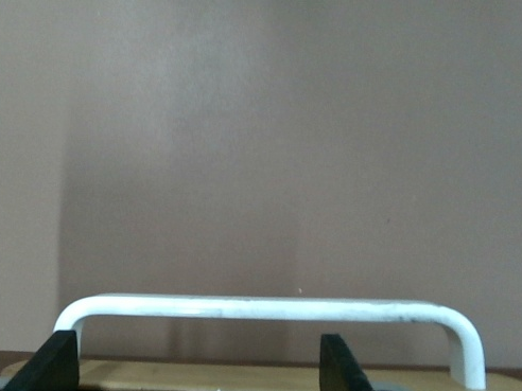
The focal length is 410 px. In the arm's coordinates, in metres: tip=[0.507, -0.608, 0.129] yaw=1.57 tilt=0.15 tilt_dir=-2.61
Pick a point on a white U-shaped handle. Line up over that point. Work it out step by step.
White U-shaped handle: at (468, 365)
Where the gripper would land: (225, 293)
Offset right in the image ~ 0.105 m
Offset up in the image ~ -0.005 m
Image right, in the arm's axes = (cos(yaw), sin(yaw)) = (cos(1.57), sin(1.57)) = (0.001, 1.000)
Image up, in the arm's axes = (-sin(yaw), cos(yaw)) = (-1.000, 0.001)
Move = offset right * image right + offset up * image up = 0.105 * (0.001, 1.000) + (-0.005) * (-1.000, 0.001) = (0.005, 0.105) m
Target = tip + move = (0.507, -0.608) + (0.005, 0.105) = (0.512, -0.503) m
Distance to move = sqrt(0.005**2 + 0.105**2) = 0.105 m
Lined up before the move (within 0.02 m)? 0.105 >= 0.02, so no
